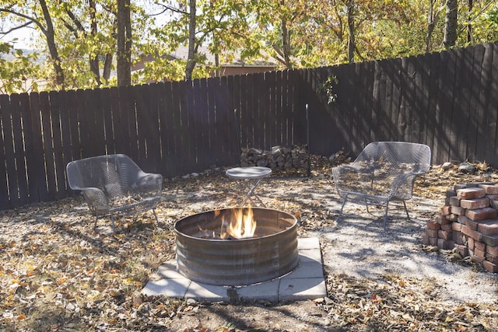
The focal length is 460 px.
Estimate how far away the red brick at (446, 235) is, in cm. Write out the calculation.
Endpoints: (437, 233), (452, 236)
Real size ≈ 13.3 cm
Size in pixels = sqrt((452 - 437)^2 + (236 - 233)^2) = 15 px
Depth = focal length * real size / size in pixels = 460 * 13.3 / 15 = 407.9 cm
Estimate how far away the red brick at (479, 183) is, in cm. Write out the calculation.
Endpoints: (465, 185), (494, 184)
Real size ≈ 25.7 cm
Size in pixels = sqrt((494 - 465)^2 + (185 - 184)^2) = 29 px
Depth = focal length * real size / size in pixels = 460 * 25.7 / 29 = 407.7 cm
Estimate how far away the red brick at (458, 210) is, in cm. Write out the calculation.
Endpoints: (450, 209), (465, 212)
Real size ≈ 12.5 cm
Size in pixels = sqrt((465 - 450)^2 + (212 - 209)^2) = 15 px
Depth = focal length * real size / size in pixels = 460 * 12.5 / 15 = 383.3 cm
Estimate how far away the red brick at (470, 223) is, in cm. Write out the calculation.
Endpoints: (460, 219), (477, 227)
Real size ≈ 15.4 cm
Size in pixels = sqrt((477 - 460)^2 + (227 - 219)^2) = 19 px
Depth = focal length * real size / size in pixels = 460 * 15.4 / 19 = 372.8 cm
